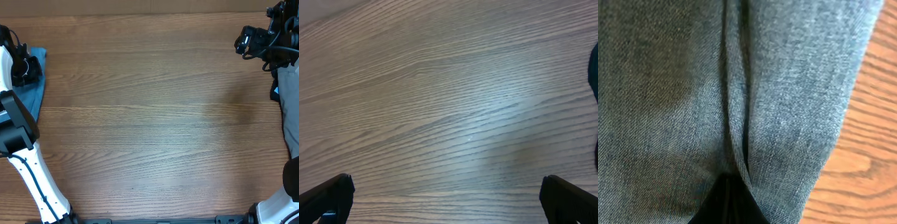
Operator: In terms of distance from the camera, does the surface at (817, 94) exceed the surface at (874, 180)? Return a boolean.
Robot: False
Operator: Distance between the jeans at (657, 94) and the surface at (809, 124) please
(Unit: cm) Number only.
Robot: 7.2
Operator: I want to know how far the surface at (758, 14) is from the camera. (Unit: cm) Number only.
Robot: 8.1
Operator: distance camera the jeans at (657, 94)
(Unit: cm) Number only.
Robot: 8.4
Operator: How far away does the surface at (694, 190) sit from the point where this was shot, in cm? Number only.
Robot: 10.1
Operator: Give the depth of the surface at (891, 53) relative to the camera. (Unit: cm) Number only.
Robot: 10.6
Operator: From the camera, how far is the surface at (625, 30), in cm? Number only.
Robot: 7.5
